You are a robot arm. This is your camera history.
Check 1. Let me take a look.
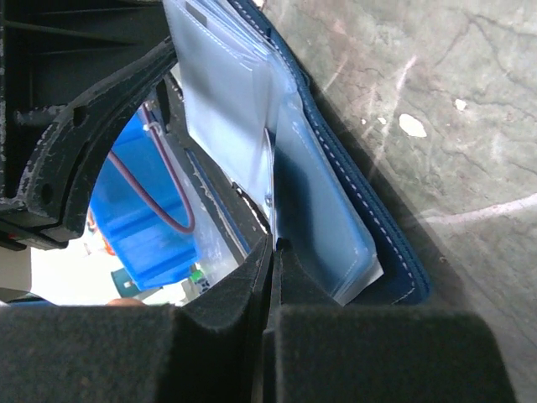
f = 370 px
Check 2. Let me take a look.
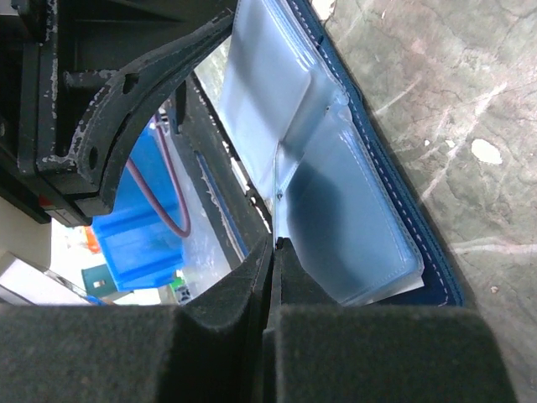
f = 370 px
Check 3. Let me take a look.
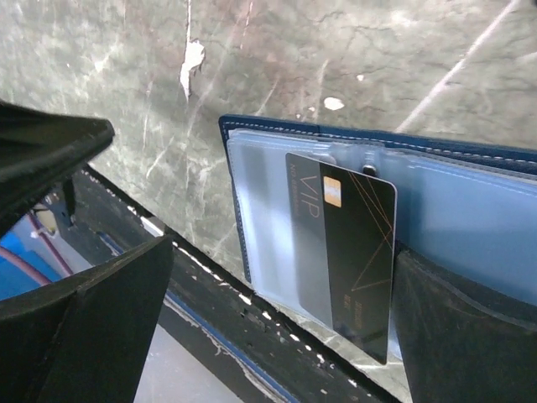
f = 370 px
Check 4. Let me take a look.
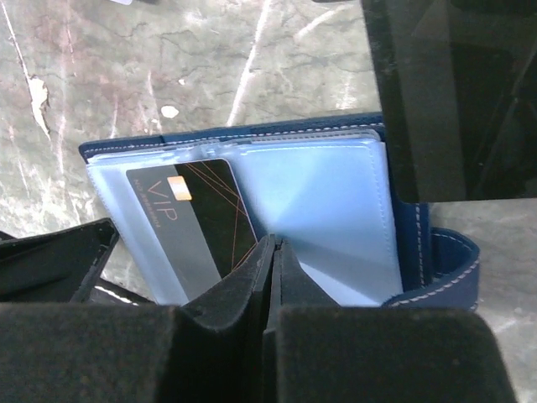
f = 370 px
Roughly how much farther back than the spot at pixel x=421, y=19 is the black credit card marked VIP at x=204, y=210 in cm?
7.0 centimetres
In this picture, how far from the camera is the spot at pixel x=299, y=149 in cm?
12.0 centimetres
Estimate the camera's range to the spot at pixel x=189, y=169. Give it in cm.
14.4 centimetres
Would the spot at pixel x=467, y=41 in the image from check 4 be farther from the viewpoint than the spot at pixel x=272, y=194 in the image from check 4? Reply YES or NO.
NO
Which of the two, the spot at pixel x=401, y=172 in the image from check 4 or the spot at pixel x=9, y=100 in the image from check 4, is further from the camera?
The spot at pixel x=9, y=100 in the image from check 4
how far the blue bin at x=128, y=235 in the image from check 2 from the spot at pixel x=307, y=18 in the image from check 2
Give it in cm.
44.0 centimetres
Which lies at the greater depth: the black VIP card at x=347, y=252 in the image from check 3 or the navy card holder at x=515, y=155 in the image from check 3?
The black VIP card
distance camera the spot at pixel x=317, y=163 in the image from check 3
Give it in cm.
14.2 centimetres
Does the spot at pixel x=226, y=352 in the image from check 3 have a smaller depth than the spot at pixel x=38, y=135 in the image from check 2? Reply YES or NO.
NO
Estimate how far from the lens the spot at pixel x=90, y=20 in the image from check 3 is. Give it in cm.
22.5 centimetres
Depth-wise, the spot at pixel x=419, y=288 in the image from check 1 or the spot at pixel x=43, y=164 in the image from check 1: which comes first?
The spot at pixel x=419, y=288 in the image from check 1
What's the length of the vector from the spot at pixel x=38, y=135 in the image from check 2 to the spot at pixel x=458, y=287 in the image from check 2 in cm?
13.7 centimetres
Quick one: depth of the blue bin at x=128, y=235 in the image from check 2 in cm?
50.6 centimetres
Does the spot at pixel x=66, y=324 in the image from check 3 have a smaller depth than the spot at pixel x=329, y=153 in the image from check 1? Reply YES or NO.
YES
